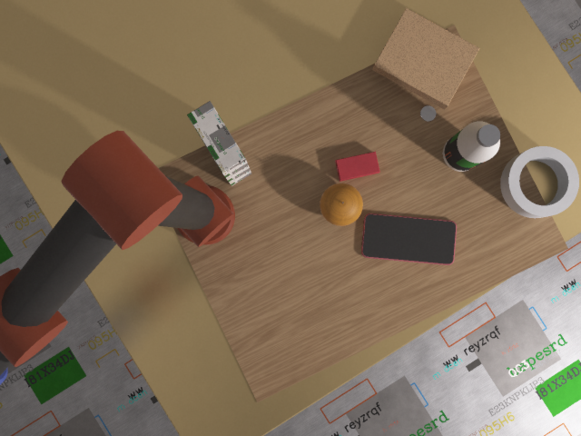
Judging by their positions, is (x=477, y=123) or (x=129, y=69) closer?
(x=477, y=123)

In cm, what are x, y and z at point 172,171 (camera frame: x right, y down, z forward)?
(-18.8, -7.5, 126.4)

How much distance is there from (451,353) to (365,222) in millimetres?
843

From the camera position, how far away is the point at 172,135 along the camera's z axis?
4.165 ft

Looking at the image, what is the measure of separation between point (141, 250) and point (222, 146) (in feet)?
0.897

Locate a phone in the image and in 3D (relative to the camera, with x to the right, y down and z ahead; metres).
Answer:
[408,239], at (0.188, 0.034, 1.250)

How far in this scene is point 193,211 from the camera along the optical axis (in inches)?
36.67

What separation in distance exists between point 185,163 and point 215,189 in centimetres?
7.7

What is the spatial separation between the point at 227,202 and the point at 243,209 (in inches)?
1.69

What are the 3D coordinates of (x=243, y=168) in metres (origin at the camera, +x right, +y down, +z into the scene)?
(-0.069, -0.073, 1.157)

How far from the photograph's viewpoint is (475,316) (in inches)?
77.89

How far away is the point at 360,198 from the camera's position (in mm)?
1217

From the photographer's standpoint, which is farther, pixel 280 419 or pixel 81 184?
pixel 280 419

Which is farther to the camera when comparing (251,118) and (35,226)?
(35,226)

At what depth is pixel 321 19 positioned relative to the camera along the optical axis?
4.203 ft

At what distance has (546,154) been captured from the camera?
1219 mm

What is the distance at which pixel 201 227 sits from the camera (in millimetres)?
1098

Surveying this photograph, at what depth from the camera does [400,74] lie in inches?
48.94
